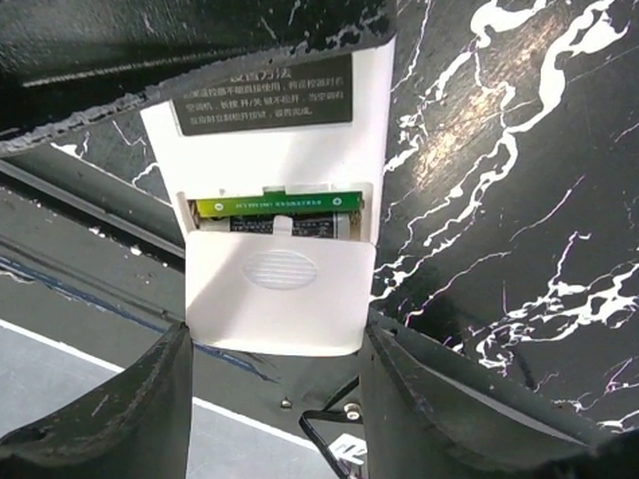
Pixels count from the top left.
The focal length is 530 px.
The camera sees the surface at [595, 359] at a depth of 394 millimeters.
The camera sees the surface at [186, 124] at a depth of 113 millimeters.
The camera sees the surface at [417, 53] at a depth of 259 millimeters.
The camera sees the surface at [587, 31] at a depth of 253 millimeters.
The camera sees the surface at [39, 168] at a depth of 301 millimeters.
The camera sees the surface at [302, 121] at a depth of 113 millimeters.
